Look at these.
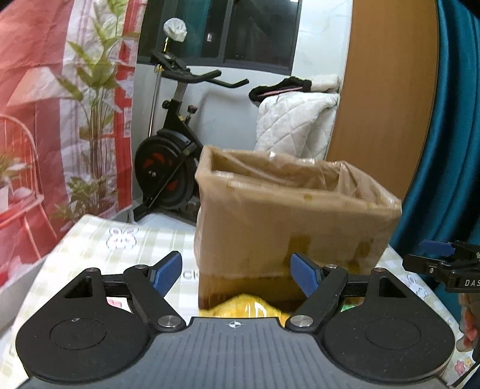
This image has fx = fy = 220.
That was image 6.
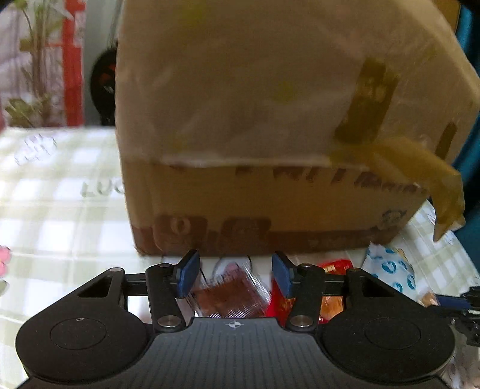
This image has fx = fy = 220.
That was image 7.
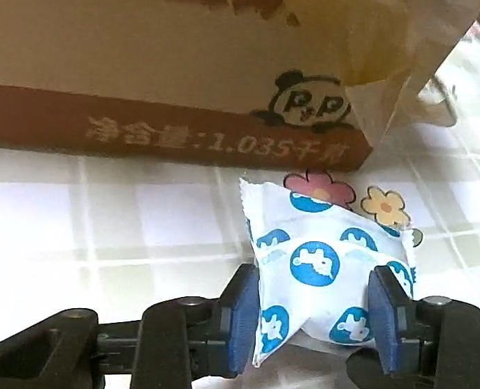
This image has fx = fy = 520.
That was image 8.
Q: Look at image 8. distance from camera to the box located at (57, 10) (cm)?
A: 16.4 centimeters
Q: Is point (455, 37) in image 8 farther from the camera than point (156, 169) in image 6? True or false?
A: false
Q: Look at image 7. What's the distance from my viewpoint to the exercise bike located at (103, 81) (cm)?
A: 88.4 centimeters
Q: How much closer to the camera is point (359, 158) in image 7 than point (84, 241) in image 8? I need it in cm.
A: 7.6 centimeters
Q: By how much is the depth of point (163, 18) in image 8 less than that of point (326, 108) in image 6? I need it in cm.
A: 60.9 centimeters
